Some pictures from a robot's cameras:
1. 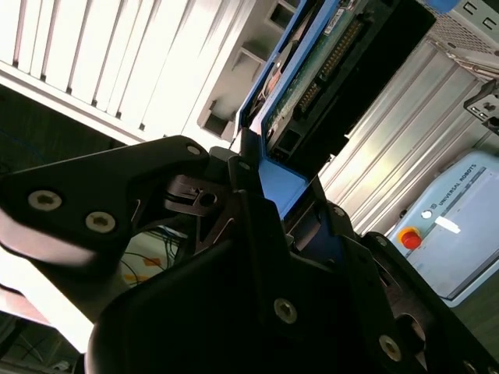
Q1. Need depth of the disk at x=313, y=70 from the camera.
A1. 12.5 cm

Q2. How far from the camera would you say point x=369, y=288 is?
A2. 8.5 cm

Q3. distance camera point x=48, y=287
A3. 6.5 cm

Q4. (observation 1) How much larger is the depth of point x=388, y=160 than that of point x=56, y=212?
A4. 43.5 cm

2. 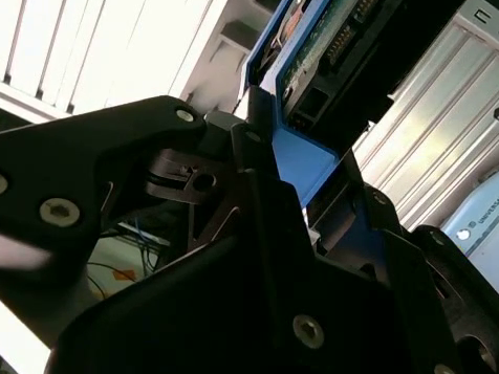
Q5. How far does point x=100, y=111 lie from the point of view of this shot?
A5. 9.6 cm

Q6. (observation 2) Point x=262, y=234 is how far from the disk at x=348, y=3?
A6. 7.8 cm

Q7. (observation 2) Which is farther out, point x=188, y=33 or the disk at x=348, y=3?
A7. Point x=188, y=33

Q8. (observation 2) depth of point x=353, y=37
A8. 11.5 cm

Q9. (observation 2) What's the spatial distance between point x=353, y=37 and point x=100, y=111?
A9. 7.1 cm

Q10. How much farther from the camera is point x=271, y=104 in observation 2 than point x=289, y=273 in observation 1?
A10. 6.9 cm

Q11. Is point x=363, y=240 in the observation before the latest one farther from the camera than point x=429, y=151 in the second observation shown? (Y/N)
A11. N

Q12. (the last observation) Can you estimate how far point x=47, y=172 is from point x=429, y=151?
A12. 51.0 cm

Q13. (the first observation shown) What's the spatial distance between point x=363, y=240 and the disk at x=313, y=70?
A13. 7.2 cm

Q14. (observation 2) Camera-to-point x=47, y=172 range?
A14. 7.5 cm

